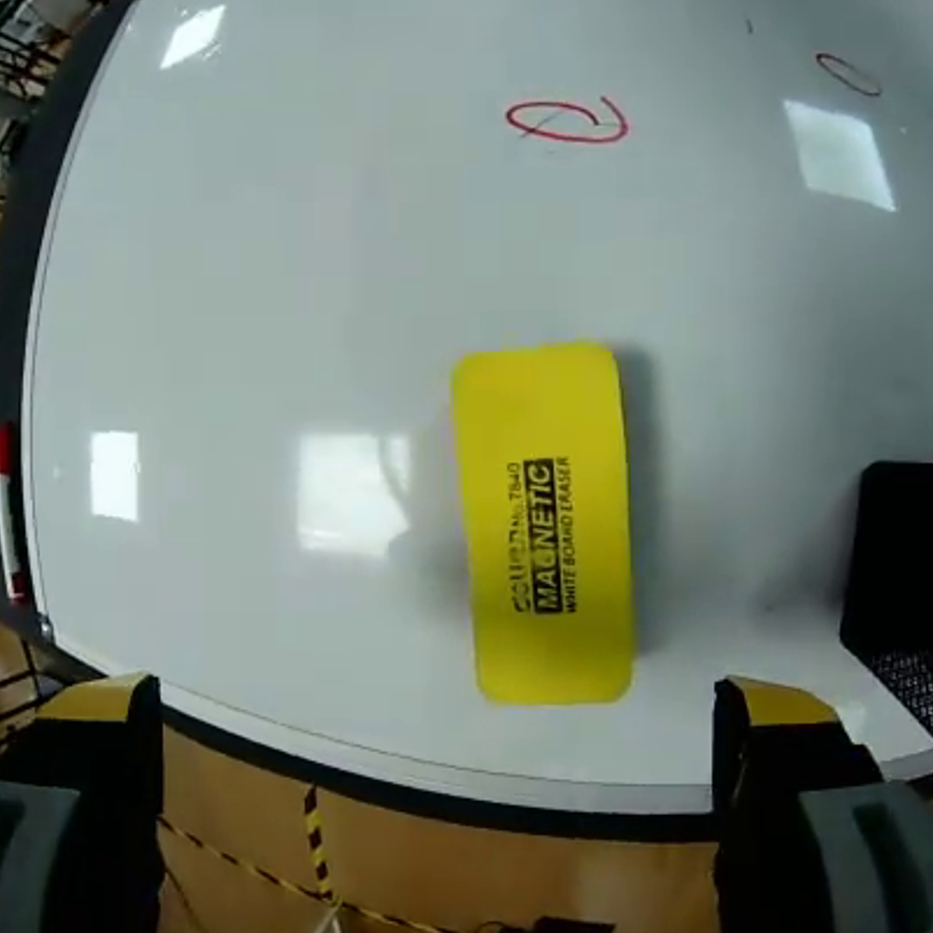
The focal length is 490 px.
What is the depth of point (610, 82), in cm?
14.0
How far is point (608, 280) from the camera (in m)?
0.150
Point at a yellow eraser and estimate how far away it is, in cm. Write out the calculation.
Location: (536, 415)
Opposite edges: (466, 533), (625, 519)
Size in the image = √((625 − 466)² + (533 − 519)²) = 160 px
Real size ≈ 4.7 cm
Depth = focal length × real size ÷ size in the image = 490 × 4.7 ÷ 160 = 14.4 cm
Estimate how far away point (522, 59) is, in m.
0.148
